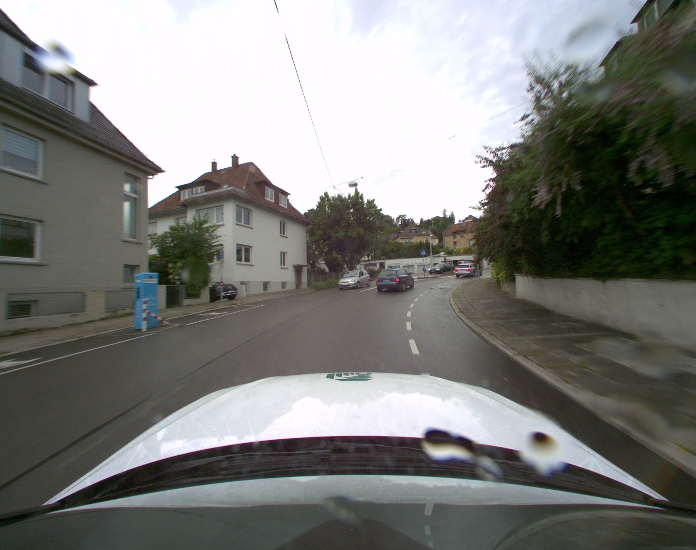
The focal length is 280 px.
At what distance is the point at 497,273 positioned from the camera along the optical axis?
14.3 metres

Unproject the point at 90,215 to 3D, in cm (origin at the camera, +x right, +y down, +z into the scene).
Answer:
(-1084, -251, 1150)

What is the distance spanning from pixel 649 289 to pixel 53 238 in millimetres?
17203

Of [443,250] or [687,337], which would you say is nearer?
[687,337]

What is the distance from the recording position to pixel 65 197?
10.6 metres

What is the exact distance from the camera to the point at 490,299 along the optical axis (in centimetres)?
1096

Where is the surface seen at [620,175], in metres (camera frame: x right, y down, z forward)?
(4.48, -1.63, 4.56)

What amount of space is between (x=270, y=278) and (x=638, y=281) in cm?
2280

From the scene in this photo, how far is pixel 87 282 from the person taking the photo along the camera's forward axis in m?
11.3

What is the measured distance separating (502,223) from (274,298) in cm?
1420

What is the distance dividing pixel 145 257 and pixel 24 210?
4.79 metres

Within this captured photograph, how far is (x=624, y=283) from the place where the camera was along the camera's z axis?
212 inches

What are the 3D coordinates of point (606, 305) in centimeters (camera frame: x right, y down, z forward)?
(540, 62, 586)

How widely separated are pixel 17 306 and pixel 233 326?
23.4 feet

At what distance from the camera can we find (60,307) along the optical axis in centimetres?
1033

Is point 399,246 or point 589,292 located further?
point 399,246

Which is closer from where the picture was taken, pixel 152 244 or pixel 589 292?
pixel 589 292

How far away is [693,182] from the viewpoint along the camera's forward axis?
3721 millimetres

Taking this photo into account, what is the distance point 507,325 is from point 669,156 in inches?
161

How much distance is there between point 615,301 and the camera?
221 inches

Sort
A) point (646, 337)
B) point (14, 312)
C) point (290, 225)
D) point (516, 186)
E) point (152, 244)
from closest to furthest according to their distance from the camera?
point (646, 337) → point (516, 186) → point (14, 312) → point (152, 244) → point (290, 225)

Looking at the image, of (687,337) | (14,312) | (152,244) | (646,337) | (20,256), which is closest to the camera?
(687,337)

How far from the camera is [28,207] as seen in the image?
31.3 ft
